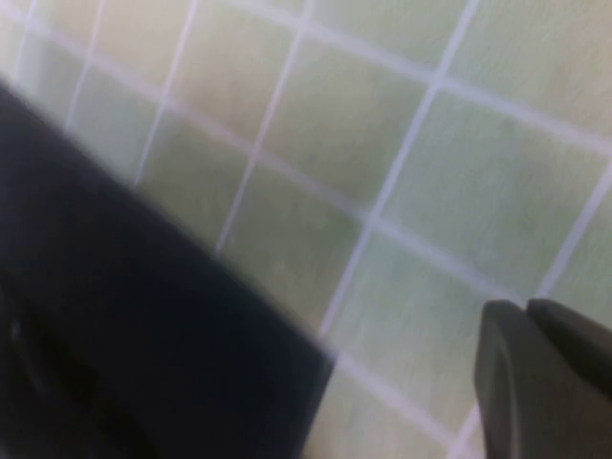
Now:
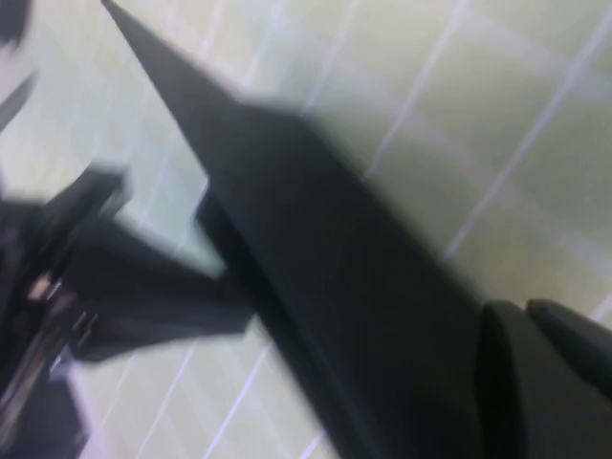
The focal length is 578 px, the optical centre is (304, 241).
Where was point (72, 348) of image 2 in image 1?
out of view
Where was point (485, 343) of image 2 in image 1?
on the gripper
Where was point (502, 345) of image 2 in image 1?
on the gripper
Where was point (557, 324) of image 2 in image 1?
on the gripper
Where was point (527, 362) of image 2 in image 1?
on the gripper
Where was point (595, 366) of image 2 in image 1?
on the gripper
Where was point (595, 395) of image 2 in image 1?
on the gripper
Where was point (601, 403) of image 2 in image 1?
on the gripper
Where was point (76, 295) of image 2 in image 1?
out of view
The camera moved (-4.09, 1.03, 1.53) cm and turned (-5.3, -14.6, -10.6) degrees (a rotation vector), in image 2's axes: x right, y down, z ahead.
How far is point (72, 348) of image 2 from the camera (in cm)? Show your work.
Match in image 1: out of view, so can't triangulate
Depth by eye ≈ 22.9 cm
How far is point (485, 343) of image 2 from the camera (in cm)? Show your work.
Match in image 1: it moves with the camera, so can't triangulate
Depth by eye ≈ 11.5 cm
